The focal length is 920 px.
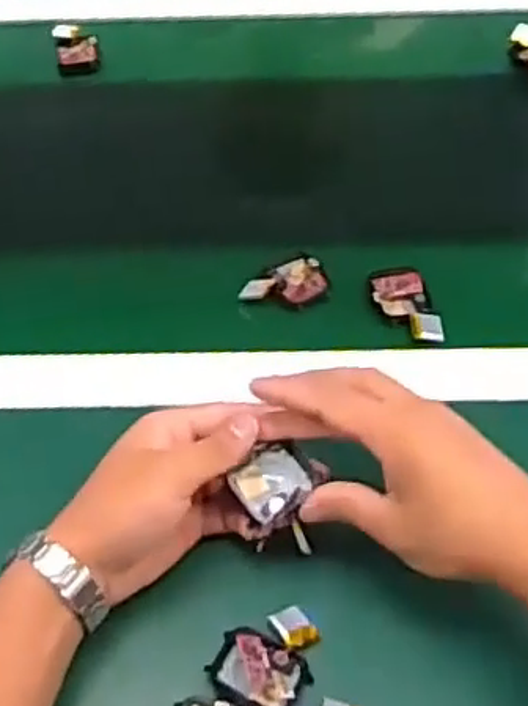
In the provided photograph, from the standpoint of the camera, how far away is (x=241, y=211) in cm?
86.7

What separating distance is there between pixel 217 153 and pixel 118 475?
17.94 inches

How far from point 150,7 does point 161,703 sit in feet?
2.41

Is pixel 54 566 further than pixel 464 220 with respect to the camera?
No

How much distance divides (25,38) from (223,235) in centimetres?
25.0

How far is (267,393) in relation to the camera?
0.46 metres

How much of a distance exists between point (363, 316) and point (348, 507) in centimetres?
18.5

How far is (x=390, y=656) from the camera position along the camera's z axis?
47.7 cm

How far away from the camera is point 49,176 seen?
2.665 ft

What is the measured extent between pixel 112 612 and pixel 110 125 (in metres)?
0.48

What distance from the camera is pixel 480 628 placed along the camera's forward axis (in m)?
0.48

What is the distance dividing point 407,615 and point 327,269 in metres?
0.24

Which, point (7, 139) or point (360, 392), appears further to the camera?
point (7, 139)

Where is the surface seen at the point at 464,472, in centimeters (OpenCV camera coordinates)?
(9.1, 5.4, 43.1)

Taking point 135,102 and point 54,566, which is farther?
point 135,102

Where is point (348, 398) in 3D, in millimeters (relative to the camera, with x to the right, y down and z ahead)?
(40, 22, 454)

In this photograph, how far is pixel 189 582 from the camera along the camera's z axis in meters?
0.50

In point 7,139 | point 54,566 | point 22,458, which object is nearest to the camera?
point 54,566

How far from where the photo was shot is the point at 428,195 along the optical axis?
2.769 ft

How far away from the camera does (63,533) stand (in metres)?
0.45

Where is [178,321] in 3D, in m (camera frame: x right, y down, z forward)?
(-0.083, -0.030, 0.884)

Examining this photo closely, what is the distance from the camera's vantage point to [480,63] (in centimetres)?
79.7

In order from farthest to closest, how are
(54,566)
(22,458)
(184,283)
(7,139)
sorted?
(184,283) > (7,139) > (22,458) > (54,566)
